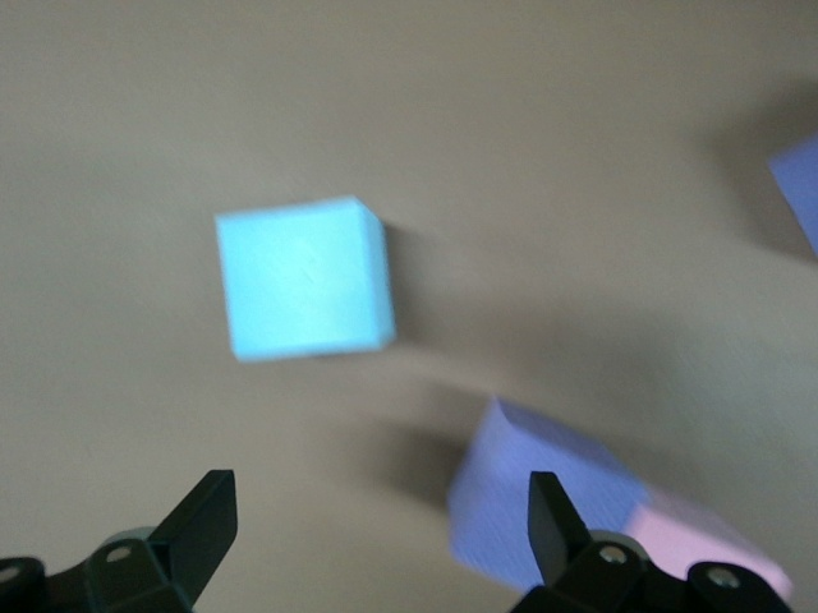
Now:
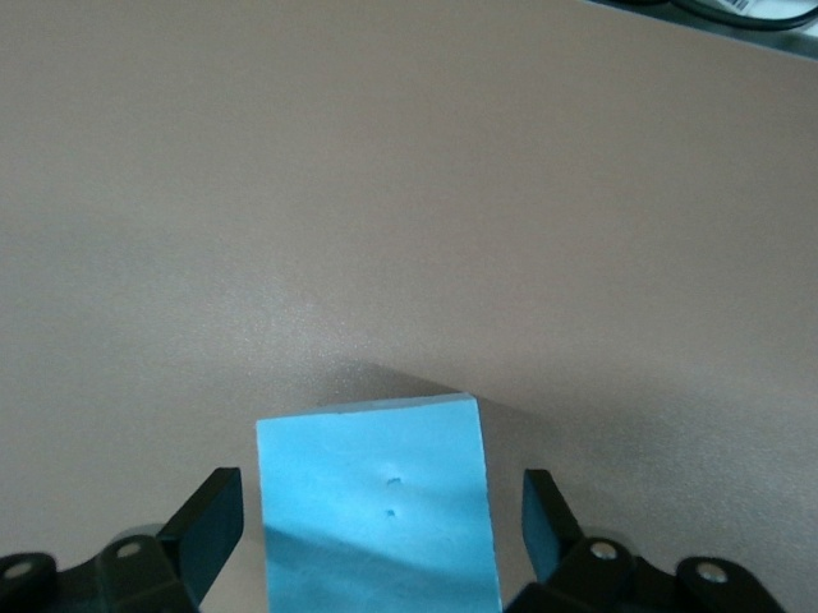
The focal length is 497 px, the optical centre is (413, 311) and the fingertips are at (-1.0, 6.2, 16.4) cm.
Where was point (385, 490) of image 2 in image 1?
[307, 266]
